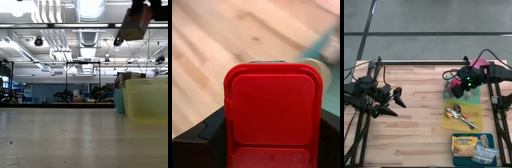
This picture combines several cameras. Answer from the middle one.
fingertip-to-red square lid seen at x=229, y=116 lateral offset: 2.3 cm left
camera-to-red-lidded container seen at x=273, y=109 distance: 7.2 cm
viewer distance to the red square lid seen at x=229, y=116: 7.5 cm
